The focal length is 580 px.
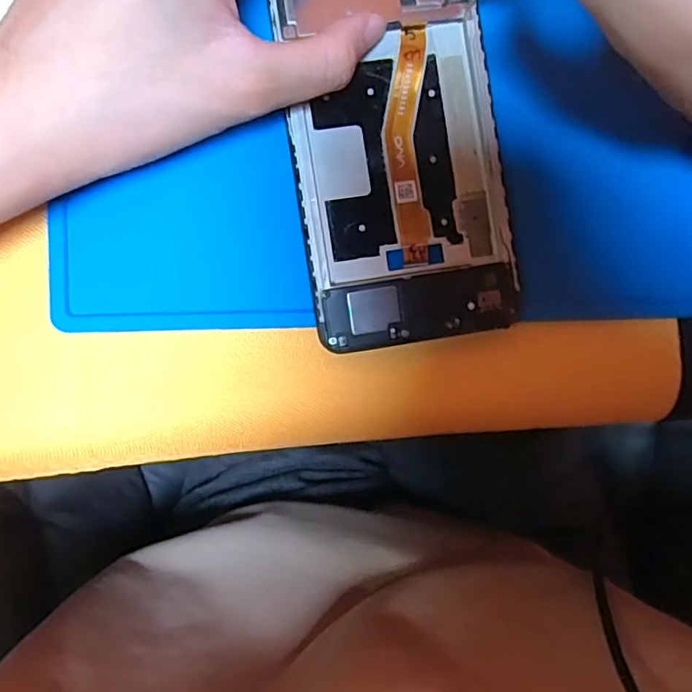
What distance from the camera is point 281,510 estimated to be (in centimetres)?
39.1

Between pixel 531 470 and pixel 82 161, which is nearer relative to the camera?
pixel 82 161

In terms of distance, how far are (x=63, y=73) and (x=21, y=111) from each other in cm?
1.5

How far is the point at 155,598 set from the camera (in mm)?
352

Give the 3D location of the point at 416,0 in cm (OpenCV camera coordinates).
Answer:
(2.4, -11.8, 19.3)

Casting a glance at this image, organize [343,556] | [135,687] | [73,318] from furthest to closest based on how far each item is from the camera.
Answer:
[343,556], [135,687], [73,318]

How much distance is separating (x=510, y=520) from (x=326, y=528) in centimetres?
13.5

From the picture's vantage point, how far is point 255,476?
1.441 feet

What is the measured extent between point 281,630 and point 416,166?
28.2cm

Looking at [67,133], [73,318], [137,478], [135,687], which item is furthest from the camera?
[137,478]

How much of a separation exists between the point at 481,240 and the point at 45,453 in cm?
17.0

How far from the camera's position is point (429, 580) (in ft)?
1.153

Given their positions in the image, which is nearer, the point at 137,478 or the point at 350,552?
the point at 350,552

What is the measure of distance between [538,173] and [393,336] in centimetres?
7.9

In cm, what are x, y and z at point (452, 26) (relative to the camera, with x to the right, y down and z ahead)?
(3.7, -11.1, 19.7)

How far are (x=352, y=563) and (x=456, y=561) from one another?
6.4 cm

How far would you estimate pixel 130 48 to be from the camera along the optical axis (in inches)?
5.75

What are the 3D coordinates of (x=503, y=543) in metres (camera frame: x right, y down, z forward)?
(0.102, 0.128, 0.396)

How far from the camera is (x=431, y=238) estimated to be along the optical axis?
0.202m

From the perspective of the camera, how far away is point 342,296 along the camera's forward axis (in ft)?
0.635

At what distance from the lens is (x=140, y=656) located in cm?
31.2

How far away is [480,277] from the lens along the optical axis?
20.0 centimetres

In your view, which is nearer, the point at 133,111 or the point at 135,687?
the point at 133,111
